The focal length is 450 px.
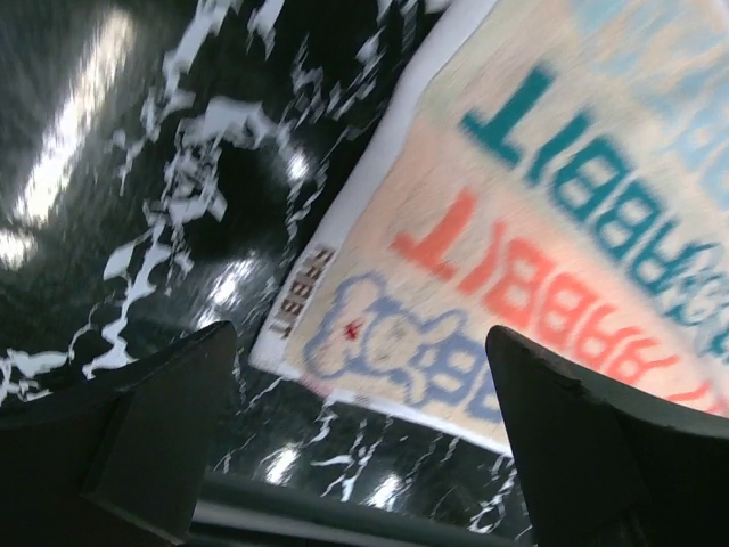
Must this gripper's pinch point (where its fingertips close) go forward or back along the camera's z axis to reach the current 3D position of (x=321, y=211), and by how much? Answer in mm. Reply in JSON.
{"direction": "forward", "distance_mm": 33}

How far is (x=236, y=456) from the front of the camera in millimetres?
222

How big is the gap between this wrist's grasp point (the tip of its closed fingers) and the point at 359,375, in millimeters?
80

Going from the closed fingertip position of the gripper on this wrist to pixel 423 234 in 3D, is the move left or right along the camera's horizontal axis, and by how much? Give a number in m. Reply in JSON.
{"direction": "right", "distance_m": 0.028}

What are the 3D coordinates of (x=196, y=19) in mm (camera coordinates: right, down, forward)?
(-55, -84, 143)

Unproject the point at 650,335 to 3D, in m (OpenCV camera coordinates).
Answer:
(0.182, 0.037, 0.281)

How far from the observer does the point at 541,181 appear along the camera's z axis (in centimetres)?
20.9

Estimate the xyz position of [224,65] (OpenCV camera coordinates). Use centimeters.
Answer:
(-4.8, -7.3, 15.1)

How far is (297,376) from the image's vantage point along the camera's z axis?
0.213 metres

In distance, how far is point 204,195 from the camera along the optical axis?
0.546 ft

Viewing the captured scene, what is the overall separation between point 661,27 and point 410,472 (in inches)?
10.23

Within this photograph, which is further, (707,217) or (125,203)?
(707,217)

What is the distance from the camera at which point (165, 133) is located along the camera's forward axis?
15.4cm

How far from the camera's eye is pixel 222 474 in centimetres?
22.4

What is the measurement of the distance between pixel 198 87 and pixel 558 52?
0.145 metres

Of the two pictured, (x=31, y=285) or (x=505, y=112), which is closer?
(x=31, y=285)

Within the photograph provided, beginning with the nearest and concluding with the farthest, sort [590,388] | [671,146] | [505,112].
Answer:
[590,388]
[505,112]
[671,146]

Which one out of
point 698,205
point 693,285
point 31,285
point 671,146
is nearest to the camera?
point 31,285

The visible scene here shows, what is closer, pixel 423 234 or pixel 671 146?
pixel 423 234

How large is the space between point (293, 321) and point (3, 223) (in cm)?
11.0

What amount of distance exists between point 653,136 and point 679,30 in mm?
45

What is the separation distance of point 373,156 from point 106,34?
98 mm

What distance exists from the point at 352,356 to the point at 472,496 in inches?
6.09

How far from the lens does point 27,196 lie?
14.9 centimetres

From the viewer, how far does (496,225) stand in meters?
0.211

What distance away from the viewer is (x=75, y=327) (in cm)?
17.2

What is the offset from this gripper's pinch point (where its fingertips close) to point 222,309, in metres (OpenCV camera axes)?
(-0.059, -0.006, 0.038)
